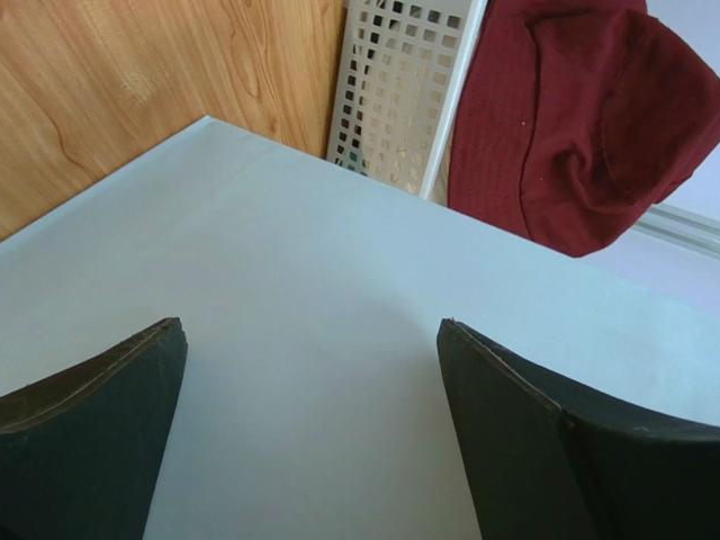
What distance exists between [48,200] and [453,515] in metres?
0.197

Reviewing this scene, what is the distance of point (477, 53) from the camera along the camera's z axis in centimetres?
30.0

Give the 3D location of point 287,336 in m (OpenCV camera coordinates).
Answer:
(-0.024, 0.022, 0.160)

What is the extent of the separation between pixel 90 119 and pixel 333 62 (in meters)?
0.201

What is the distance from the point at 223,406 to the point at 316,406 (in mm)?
28

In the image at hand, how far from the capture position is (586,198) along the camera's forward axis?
333 mm

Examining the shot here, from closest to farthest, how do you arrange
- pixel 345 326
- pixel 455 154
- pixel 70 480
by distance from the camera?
pixel 70 480, pixel 345 326, pixel 455 154

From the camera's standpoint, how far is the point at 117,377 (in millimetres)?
93

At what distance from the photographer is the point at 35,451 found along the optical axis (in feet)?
0.214

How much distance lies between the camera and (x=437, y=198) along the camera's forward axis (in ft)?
1.121

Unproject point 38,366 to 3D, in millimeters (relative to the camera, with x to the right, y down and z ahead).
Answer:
(-103, 31, 146)

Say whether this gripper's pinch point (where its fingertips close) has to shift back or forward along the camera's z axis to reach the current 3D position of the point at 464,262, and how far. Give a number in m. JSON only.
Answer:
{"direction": "forward", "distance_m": 0.043}

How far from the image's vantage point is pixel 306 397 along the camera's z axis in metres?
0.145

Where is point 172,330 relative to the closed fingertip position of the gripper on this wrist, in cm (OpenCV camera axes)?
(-3.6, 0.0, -2.0)

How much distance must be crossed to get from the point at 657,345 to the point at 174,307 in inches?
6.47

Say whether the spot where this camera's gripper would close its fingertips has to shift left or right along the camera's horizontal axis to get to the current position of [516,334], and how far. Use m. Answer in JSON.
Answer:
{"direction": "right", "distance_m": 0.067}

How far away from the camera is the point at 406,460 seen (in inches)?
5.29

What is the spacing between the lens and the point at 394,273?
7.23 inches

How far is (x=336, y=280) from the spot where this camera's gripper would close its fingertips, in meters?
0.033

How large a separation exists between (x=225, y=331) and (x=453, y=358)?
7.5 cm

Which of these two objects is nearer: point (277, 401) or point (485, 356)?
point (485, 356)

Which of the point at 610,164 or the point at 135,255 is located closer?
the point at 135,255

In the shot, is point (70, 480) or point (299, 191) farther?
point (299, 191)

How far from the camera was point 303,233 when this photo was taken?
0.645 ft

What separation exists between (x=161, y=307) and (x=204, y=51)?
0.483 ft

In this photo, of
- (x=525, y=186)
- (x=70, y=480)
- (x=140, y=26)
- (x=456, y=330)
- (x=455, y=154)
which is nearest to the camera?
(x=70, y=480)

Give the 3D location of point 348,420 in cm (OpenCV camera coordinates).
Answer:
(-0.4, 4.4, 14.1)
